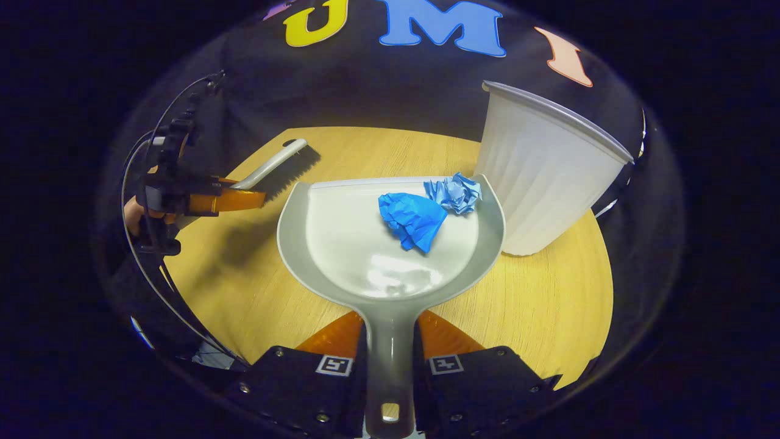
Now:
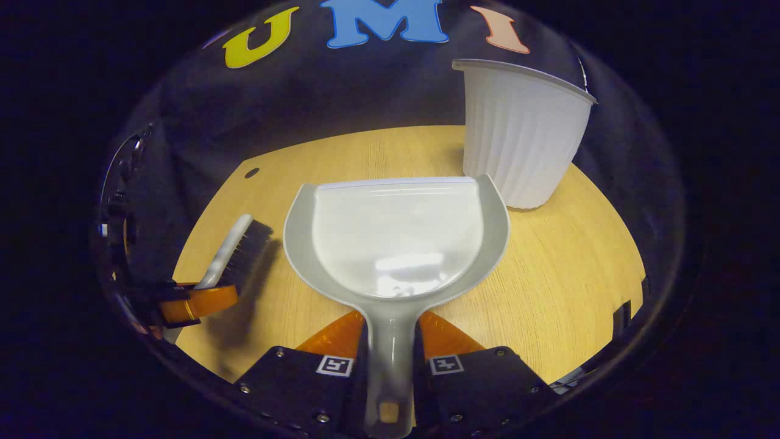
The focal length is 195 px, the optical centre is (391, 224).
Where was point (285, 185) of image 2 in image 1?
hidden
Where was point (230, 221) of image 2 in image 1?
hidden
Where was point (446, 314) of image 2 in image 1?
hidden
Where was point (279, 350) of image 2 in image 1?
on the gripper
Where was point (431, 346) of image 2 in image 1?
on the gripper
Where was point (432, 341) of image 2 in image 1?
on the gripper
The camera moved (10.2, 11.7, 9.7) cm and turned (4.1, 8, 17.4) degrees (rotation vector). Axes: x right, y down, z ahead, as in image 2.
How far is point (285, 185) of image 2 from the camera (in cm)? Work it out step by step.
In image 1: hidden, so can't triangulate
Depth: about 32.3 cm
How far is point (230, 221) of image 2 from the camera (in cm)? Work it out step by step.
In image 1: hidden, so can't triangulate
Depth: about 27.8 cm
